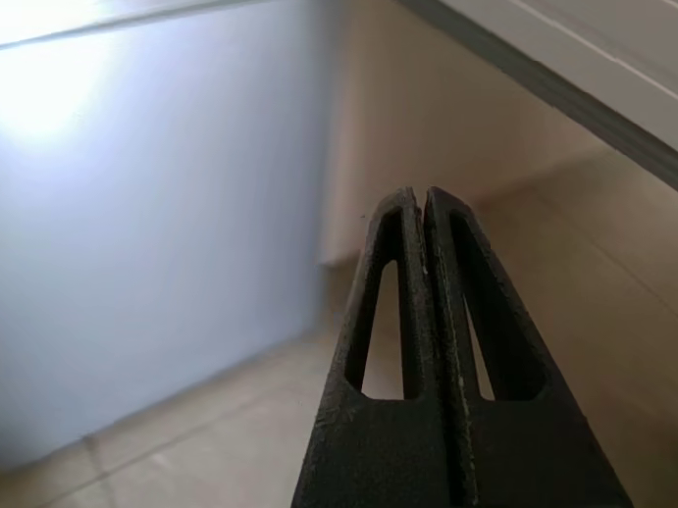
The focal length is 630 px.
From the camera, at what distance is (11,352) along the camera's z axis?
2.905 ft

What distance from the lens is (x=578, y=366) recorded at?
130.2cm

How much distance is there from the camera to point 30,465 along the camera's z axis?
3.641 feet

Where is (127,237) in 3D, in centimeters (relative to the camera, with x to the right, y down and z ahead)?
(-27.8, -2.3, 85.5)

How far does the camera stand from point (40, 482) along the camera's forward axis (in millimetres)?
1093

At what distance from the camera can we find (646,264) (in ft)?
4.882

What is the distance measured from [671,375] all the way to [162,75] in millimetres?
1159

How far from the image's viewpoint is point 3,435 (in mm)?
994

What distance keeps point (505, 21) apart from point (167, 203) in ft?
1.670

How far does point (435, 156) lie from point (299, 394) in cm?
52.8

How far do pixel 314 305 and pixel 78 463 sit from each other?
48.3 cm

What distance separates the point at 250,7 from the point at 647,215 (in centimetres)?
125.4

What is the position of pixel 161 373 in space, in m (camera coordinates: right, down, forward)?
(-0.295, 0.198, 1.091)

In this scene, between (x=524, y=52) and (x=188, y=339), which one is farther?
(x=188, y=339)

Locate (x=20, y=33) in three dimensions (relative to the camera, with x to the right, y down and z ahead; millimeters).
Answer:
(-306, -213, 618)

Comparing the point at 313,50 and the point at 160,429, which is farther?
the point at 160,429

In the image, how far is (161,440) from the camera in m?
1.144

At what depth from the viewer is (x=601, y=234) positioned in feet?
5.055

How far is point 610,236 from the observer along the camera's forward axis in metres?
1.538

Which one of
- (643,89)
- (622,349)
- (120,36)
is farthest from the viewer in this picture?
(622,349)

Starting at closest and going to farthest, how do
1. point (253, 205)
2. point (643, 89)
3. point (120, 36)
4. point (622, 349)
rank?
point (643, 89) → point (120, 36) → point (253, 205) → point (622, 349)

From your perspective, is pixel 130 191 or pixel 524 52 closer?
pixel 524 52

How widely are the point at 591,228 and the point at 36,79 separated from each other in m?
1.303
